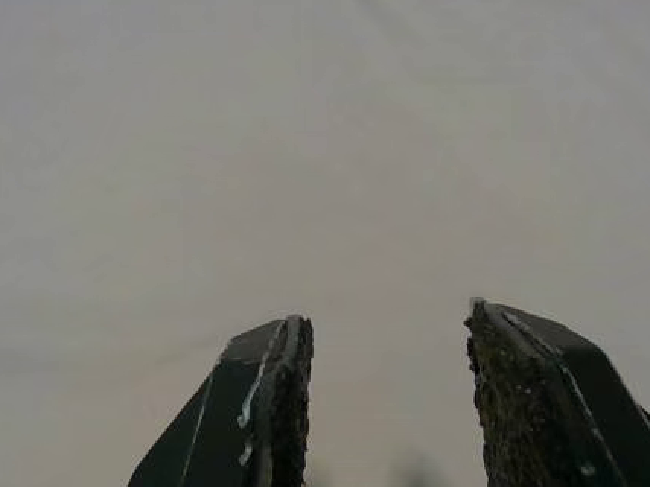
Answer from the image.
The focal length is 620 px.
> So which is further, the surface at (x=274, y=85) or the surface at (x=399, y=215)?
The surface at (x=274, y=85) is more distant.
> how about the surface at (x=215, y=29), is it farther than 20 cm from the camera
Yes.
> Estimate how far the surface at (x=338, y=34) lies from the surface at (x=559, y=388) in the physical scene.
I get 32.8 cm.
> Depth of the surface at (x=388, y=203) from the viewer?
Roughly 27.4 cm.
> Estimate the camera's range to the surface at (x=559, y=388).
That's 7.0 cm.
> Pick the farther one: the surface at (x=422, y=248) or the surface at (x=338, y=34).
The surface at (x=338, y=34) lies farther out.
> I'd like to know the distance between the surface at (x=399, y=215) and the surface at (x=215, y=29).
~19.9 cm
